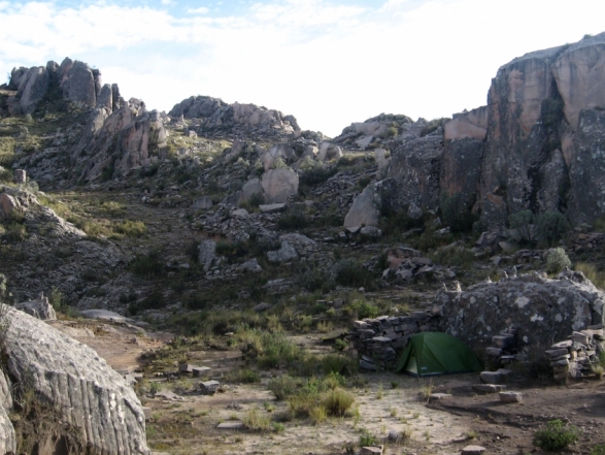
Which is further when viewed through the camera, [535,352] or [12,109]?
[12,109]

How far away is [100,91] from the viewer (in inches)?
2002

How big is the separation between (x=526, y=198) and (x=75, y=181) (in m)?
27.6

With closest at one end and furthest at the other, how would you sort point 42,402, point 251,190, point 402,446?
point 42,402 → point 402,446 → point 251,190

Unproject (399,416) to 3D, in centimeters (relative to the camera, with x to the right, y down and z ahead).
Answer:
(133, 259, 852)

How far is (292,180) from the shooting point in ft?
93.1

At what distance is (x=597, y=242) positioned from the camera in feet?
58.8

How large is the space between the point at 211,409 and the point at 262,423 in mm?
1400

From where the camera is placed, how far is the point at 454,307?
12.6 m

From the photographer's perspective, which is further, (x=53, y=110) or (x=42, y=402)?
(x=53, y=110)

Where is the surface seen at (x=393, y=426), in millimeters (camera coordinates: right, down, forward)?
(1162, 2554, 7974)

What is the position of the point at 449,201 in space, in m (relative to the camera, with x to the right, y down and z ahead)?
(5.37, -0.94, 22.58)

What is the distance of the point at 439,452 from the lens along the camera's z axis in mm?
6972

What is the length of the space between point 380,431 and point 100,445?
364 cm

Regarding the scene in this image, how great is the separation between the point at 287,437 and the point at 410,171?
60.4 feet

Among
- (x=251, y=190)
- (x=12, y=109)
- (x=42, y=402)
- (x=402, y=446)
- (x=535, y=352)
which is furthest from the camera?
(x=12, y=109)

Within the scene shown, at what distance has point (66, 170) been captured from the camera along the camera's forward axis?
3991 centimetres

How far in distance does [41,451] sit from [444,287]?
9.68 meters

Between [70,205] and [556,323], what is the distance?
22.8 meters

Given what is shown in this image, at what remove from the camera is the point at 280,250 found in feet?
72.8

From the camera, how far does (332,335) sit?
14.3 metres

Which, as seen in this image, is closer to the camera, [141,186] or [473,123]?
[473,123]

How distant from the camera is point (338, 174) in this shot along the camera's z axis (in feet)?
96.6
